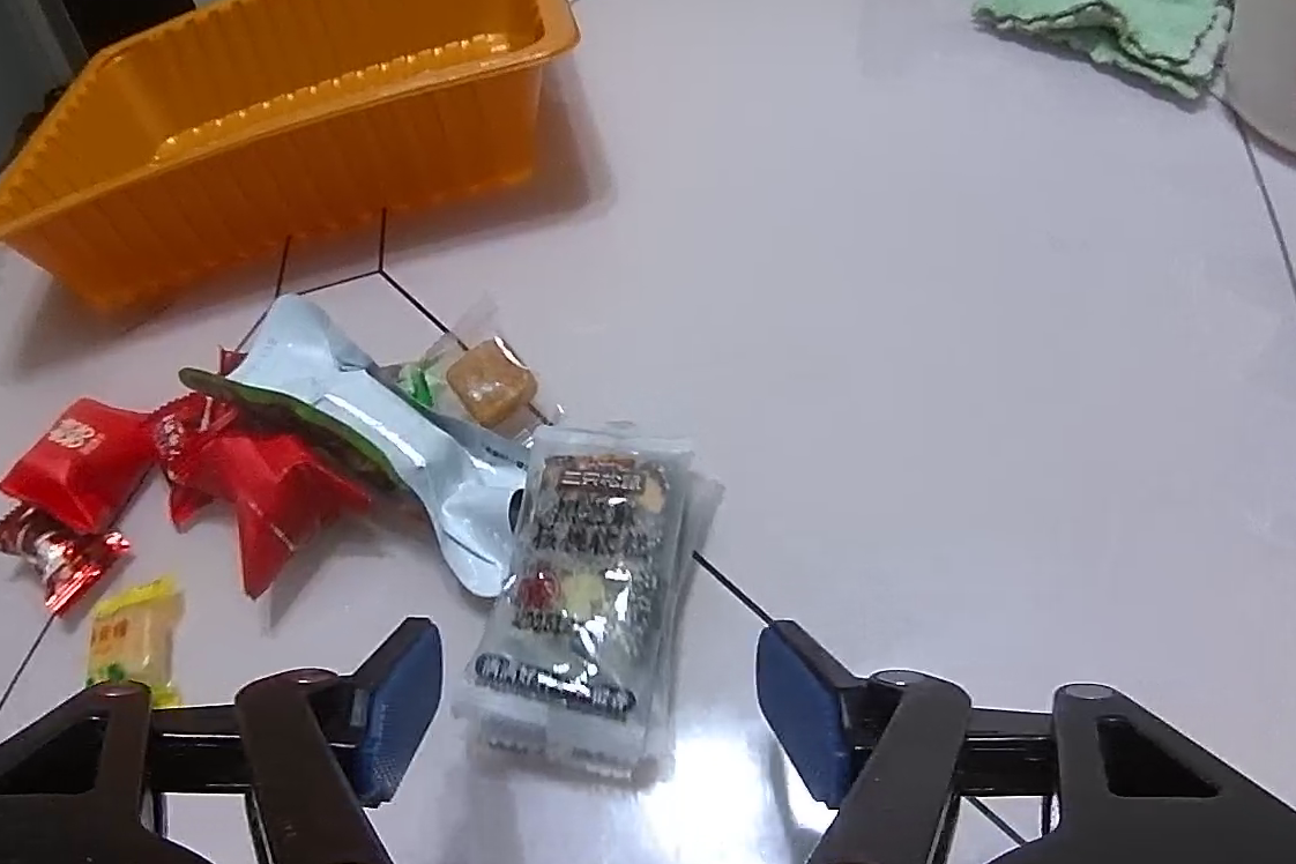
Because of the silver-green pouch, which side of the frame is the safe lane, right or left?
right
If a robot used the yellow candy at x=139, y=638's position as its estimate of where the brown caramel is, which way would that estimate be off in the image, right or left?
left
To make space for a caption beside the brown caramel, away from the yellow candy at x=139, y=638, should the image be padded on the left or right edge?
right
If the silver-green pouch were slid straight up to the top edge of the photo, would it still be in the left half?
yes
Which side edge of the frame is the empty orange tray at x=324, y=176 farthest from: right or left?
right
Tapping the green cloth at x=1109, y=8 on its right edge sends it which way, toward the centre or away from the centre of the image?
toward the centre
